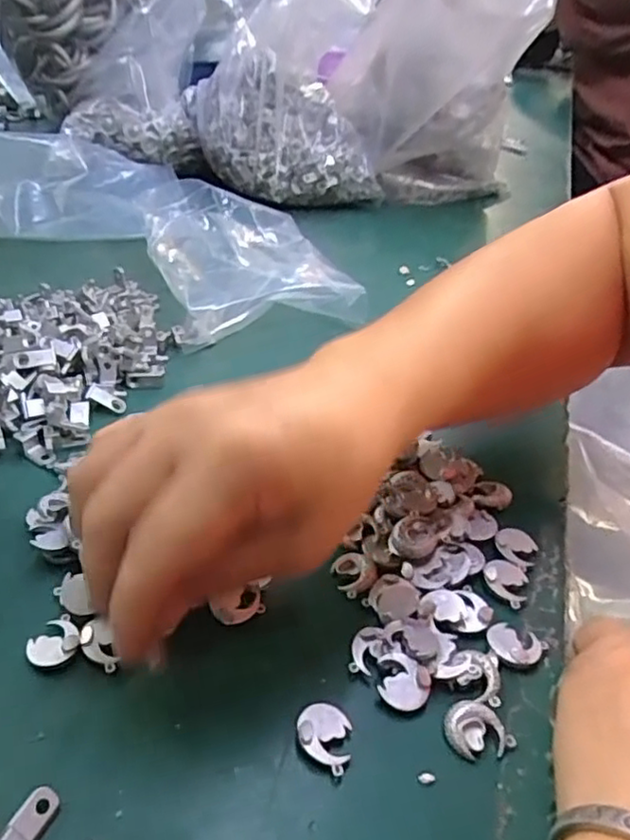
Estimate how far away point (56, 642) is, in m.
0.240
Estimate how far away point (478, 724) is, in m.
0.221
